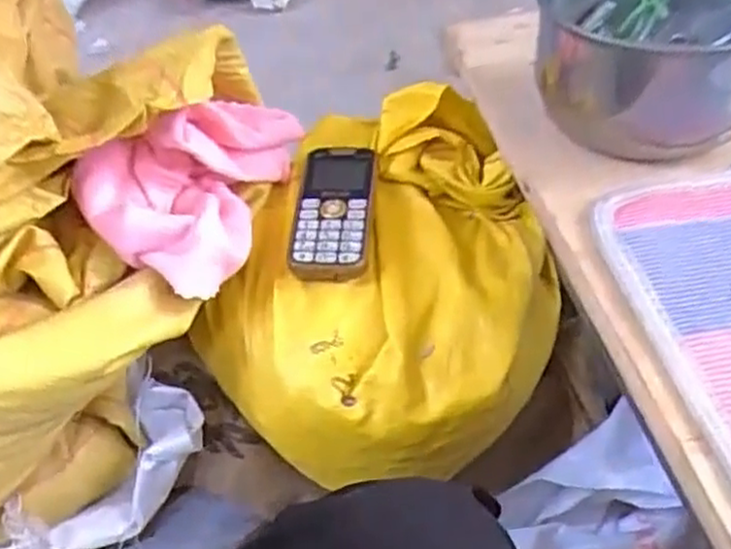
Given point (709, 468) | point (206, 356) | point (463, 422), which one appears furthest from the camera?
point (206, 356)

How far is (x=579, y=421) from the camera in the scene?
593 millimetres

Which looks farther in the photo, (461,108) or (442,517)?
(461,108)

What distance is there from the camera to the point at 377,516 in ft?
1.18

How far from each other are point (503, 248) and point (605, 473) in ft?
0.59

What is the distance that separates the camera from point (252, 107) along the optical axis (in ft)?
1.99

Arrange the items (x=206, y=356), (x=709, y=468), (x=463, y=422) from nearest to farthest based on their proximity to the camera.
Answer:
(x=709, y=468) < (x=463, y=422) < (x=206, y=356)

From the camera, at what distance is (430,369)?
50.2cm

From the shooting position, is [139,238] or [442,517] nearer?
[442,517]

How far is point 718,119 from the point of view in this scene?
502mm

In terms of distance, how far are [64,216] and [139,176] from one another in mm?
60

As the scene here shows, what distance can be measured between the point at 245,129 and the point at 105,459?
0.939ft

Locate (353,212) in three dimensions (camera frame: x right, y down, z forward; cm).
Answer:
(-0.9, -4.6, 55.0)

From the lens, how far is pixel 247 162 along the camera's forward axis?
0.59 metres

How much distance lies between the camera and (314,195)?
0.57 m

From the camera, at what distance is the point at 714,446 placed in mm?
345

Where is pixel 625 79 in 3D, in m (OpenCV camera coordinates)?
(0.174, -0.130, 0.506)

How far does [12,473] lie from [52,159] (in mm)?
227

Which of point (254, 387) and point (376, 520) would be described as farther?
point (254, 387)

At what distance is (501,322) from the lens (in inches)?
20.67

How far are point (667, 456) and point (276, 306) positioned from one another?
28.0cm

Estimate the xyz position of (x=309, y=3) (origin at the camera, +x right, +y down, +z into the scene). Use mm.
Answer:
(-152, -720, 1991)

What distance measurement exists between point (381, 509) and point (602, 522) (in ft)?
1.08
